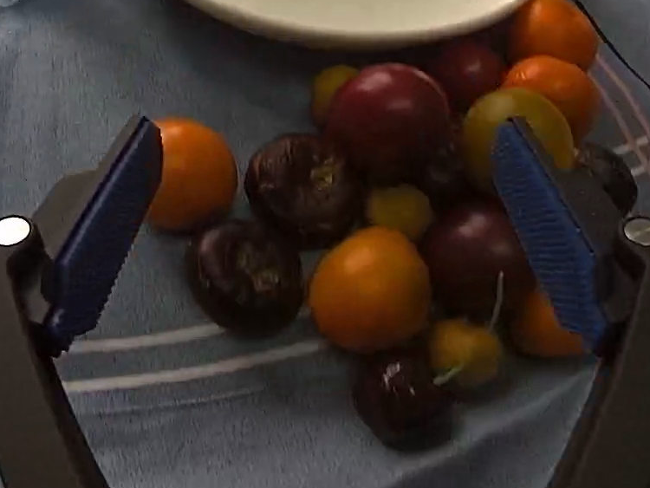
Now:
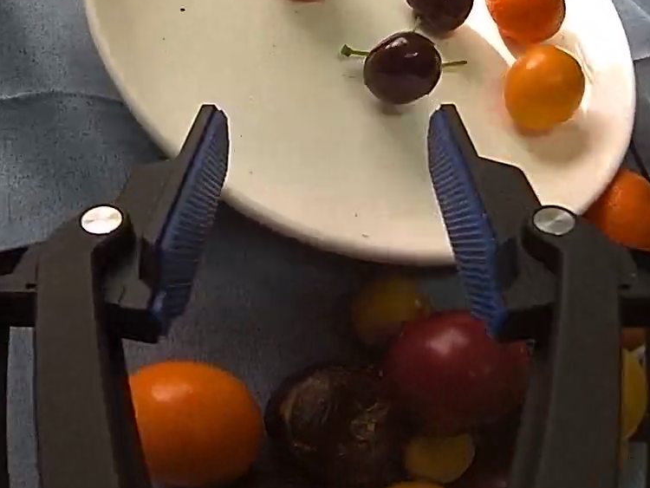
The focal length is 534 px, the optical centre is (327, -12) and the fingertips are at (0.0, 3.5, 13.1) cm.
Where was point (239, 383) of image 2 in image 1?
[224, 144]
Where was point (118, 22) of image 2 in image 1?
out of view
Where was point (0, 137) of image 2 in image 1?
[46, 15]
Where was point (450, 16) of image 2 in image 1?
out of view
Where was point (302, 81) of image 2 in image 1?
out of view
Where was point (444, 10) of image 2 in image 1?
out of view
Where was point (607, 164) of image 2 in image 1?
out of view
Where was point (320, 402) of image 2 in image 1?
[282, 154]
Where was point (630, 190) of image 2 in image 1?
[550, 5]
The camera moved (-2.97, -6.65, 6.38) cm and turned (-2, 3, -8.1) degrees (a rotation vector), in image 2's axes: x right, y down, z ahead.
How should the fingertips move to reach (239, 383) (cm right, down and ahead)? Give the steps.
In image 1: (224, 144)
Lens distortion: too large to triangulate
Depth ≈ 11.1 cm
Right of the camera ≈ -2.3 cm
Down from the camera ≈ 10.4 cm
Offset = (right, down, depth) - fingertips = (-2.3, 10.4, 11.1) - (0.0, 3.5, 13.1) = (-2.3, 6.9, -2.0) cm
Between the fingers? no
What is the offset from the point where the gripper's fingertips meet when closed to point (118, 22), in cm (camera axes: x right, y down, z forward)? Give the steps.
In image 1: out of view, so can't triangulate
Depth ≈ 17.6 cm
Right of the camera ≈ -7.3 cm
Down from the camera ≈ 1.2 cm
Offset = (right, down, depth) - fingertips = (-7.3, 1.2, 17.6) - (0.0, 3.5, 13.1) = (-7.3, -2.3, 4.5) cm
Between the fingers? no
